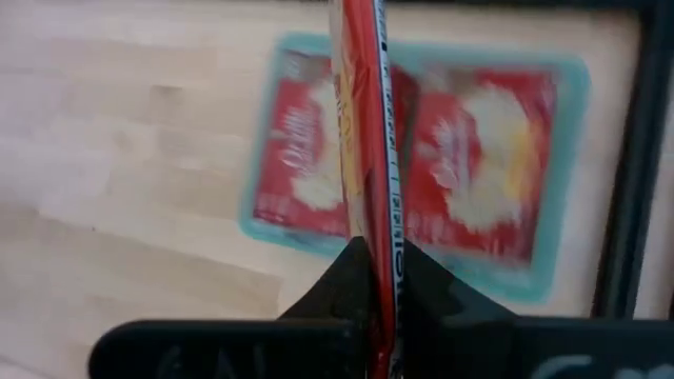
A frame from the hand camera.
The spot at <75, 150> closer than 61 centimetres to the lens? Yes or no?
yes
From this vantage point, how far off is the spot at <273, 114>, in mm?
approximately 299 millimetres
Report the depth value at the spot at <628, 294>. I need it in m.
approximately 0.272 metres
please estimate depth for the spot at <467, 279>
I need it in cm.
approximately 25.6 centimetres
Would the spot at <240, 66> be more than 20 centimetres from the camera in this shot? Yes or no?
yes
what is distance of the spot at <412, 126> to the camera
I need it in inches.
approximately 10.6 inches
